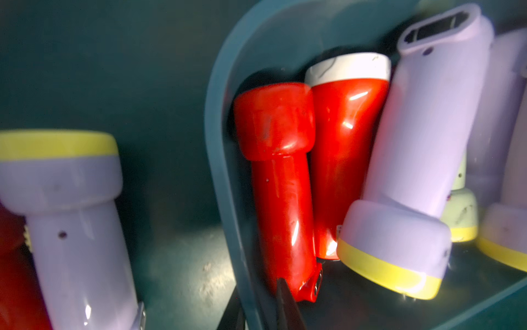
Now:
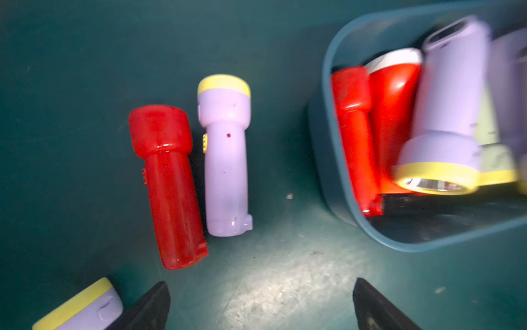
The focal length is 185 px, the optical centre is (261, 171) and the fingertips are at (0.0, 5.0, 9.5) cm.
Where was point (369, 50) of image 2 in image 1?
[319, 42]
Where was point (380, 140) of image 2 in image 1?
[320, 188]
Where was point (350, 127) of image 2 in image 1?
[274, 180]
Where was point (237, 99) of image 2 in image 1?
[70, 171]
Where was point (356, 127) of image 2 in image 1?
[284, 179]
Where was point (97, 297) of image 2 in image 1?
out of view
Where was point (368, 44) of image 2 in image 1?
[315, 32]
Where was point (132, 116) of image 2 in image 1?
out of view
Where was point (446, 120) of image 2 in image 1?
[411, 190]
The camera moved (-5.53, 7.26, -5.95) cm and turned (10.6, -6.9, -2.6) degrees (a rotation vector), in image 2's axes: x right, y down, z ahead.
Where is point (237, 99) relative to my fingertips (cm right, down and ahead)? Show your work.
In image 1: (70, 171)
Lens distortion: small
Corrected for the turn = (70, 171) rotated by (-10.6, 6.9, 2.6) degrees = (109, 196)
Parallax in x = 109 − 237 = -128 px
Pixels from centre = 109 − 261 = -152 px
Depth = (focal length × move right − pixels from centre × move ahead) ÷ parallax = (185 × (-5.53) − (-152) × (-5.95)) ÷ (-128) = (-1023.05 − 904.4) ÷ (-128) = -1927.45 ÷ (-128) = 15.1 cm
Right of the camera ≈ -1.9 cm
Down from the camera ≈ -5.5 cm
From the fingertips = (right, down, depth) − fingertips = (-1.9, -5.5, 15.1) − (0.0, 5.0, 9.5) = (-1.9, -10.5, 5.6) cm
Between the fingers? no
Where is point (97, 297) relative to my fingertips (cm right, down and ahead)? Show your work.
In image 1: out of view, so can't triangulate
Estimated depth ≈ 13.9 cm
Right of the camera ≈ -12.4 cm
Down from the camera ≈ 8.9 cm
From the fingertips = (right, down, depth) − fingertips = (-12.4, 8.9, 13.9) − (0.0, 5.0, 9.5) = (-12.4, 3.9, 4.4) cm
Between the fingers? no
